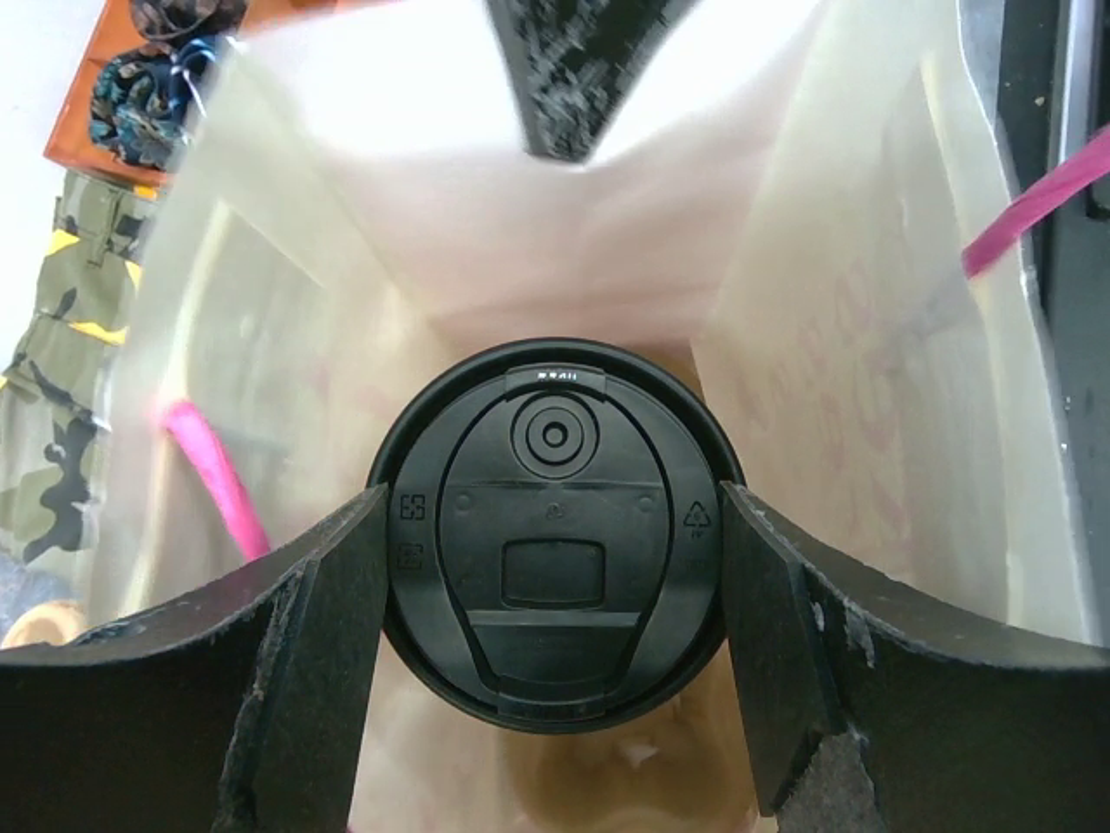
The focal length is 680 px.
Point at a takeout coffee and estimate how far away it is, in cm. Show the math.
Position in the image: (552, 523)
Endpoints: (555, 342), (555, 731)
Size in pixels = 731 - 342 = 389 px
True size: about 8.1 cm
Distance = focal length * true size / size in pixels = 680 * 8.1 / 389 = 14.2 cm
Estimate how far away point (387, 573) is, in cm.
13.9
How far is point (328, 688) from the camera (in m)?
0.10
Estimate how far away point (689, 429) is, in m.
0.15
